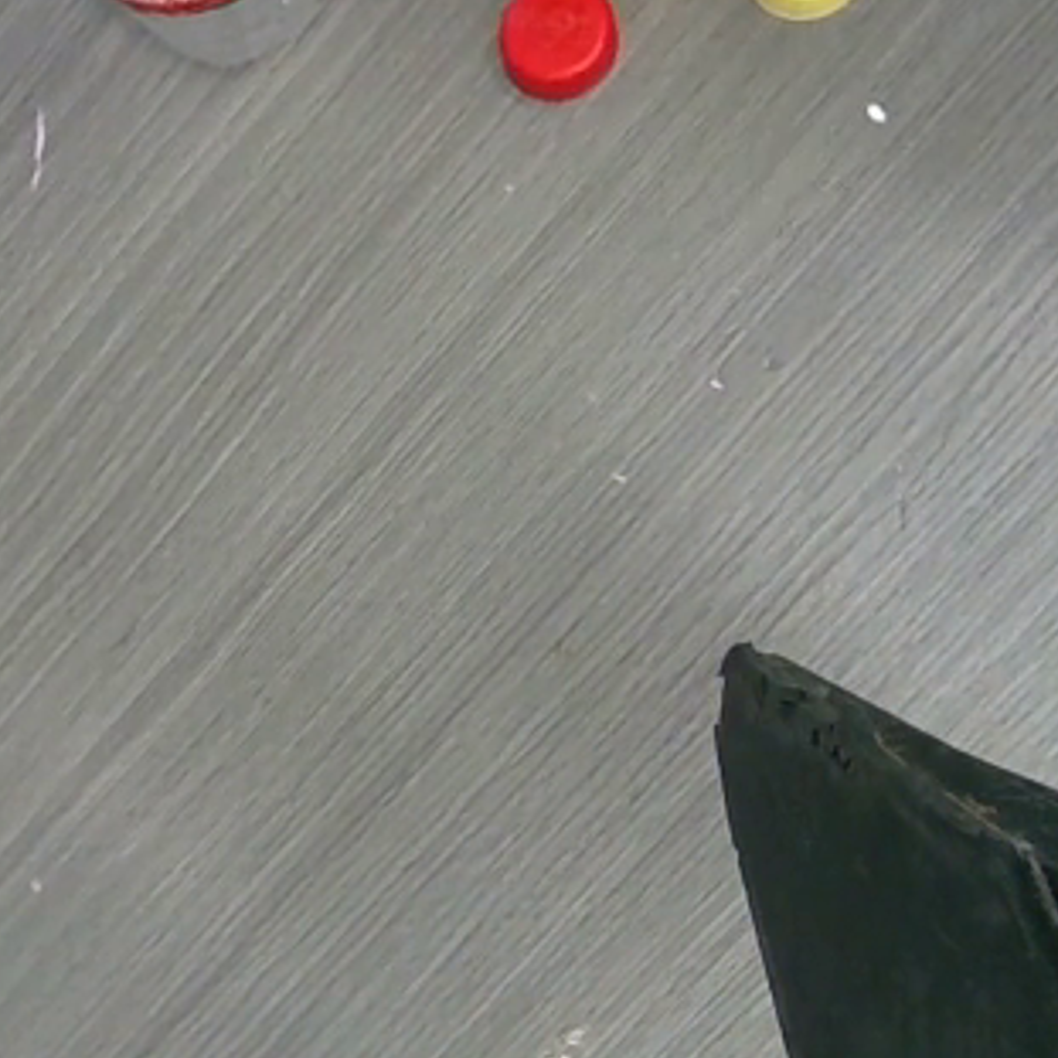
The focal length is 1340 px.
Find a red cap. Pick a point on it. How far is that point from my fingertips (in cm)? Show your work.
Where the fingertips would meet: at (326, 678), depth ≈ 14.9 cm
Red cap: at (563, 28), depth ≈ 35.2 cm
Ahead = object depth − fingertip depth = 35.2 − 14.9 = 20.3 cm
Right of the fingertips ≈ 5.8 cm
Down from the fingertips ≈ -14.7 cm
Distance = √(ahead² + right² + down²) = √(20.3² + 5.8² + (-14.7)²) = 25.7 cm
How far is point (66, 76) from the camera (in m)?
0.40
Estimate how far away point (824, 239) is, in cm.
34.1
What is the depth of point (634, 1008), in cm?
33.9
